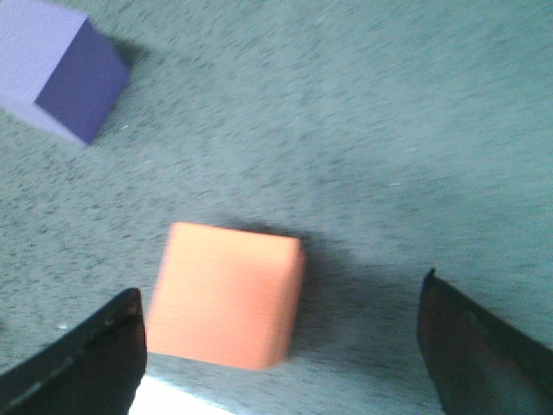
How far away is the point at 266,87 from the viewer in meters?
0.289

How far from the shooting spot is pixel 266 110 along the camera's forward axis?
0.285m

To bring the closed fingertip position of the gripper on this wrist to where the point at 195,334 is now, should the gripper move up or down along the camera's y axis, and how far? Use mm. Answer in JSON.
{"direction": "down", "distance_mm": 28}

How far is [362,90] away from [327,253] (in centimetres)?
11.1

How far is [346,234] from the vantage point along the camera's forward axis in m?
0.254

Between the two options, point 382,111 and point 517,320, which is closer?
point 517,320

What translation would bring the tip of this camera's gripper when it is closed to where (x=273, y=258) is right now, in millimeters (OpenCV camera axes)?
(-3, -4, 76)

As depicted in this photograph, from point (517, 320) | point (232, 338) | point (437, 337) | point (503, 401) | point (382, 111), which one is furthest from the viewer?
point (382, 111)

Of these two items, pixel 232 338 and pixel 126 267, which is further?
pixel 126 267

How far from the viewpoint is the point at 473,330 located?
8.6 centimetres

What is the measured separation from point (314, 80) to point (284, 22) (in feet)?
0.169

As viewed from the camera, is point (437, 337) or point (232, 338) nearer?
point (437, 337)

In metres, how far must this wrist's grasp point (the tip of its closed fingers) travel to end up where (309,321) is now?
0.132

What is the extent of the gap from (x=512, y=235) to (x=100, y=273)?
244 mm

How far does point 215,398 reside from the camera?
0.235 meters

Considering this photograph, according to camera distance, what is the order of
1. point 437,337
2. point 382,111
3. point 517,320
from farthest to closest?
point 382,111, point 517,320, point 437,337

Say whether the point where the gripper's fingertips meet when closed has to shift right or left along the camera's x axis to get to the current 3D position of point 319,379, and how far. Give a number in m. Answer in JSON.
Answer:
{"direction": "right", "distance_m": 0.022}

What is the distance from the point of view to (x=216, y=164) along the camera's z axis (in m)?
0.277

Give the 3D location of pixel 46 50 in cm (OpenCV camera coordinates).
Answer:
(-12.7, -8.2, 24.0)

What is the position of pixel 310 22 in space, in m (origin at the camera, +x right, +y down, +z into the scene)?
(0.026, -0.122, 0.300)

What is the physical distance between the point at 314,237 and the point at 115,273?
0.407 feet

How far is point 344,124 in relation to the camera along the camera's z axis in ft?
0.903

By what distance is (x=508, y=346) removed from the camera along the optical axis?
0.078 metres

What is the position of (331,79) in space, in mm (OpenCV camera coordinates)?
(39, -79, 286)

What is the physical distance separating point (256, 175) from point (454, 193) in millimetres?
120

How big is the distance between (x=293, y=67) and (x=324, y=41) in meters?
0.029

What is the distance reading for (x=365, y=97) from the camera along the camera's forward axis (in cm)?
28.0
